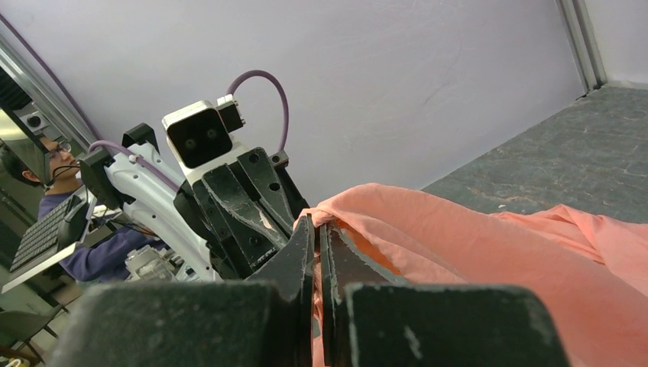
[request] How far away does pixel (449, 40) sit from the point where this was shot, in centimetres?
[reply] 68.5
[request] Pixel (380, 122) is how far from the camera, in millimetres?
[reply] 747
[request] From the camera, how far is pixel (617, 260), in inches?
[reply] 13.0
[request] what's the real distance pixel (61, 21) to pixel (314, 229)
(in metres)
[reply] 0.820
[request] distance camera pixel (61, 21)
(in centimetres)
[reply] 65.7
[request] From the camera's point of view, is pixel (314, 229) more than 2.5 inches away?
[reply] yes
